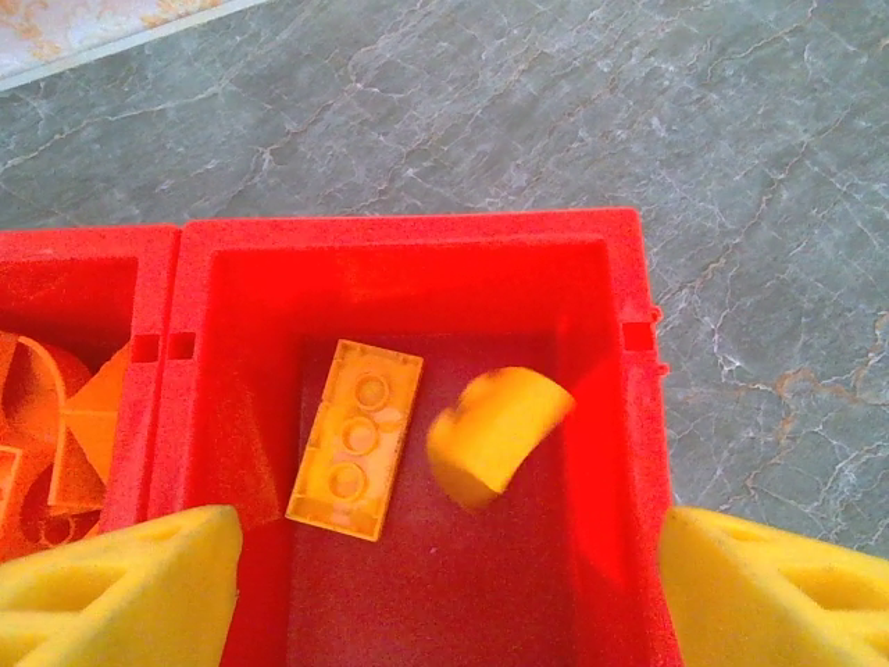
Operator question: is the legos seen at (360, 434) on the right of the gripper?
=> no
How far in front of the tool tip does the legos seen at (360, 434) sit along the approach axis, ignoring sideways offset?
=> 0.085 meters
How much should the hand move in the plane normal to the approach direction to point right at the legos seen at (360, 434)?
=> left: 0.032 meters, down: 0.043 meters
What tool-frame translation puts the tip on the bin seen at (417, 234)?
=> left: 0.009 meters, up: 0.033 meters, forward: 0.068 meters
